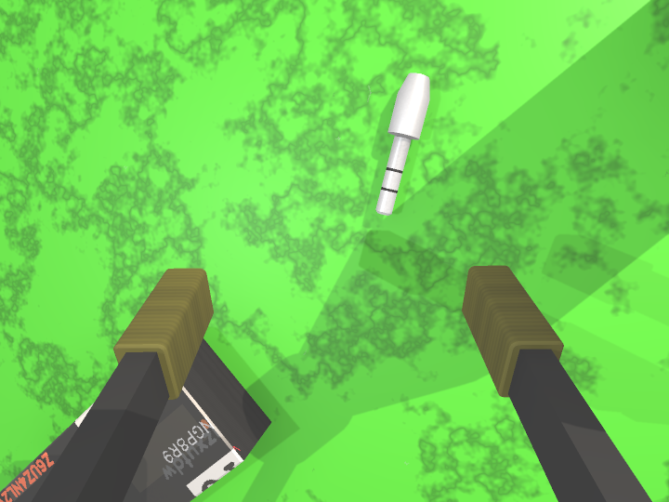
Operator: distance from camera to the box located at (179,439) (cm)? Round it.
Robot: The box located at (179,439) sits about 17cm away.
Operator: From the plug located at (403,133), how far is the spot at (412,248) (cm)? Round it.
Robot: The distance is about 4cm.
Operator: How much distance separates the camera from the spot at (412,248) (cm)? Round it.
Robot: I'd say 17cm.
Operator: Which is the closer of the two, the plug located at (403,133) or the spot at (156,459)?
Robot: The closer one is the plug located at (403,133).
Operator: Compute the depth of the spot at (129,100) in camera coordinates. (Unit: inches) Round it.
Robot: About 7in from the camera.
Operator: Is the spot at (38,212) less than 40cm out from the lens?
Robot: Yes
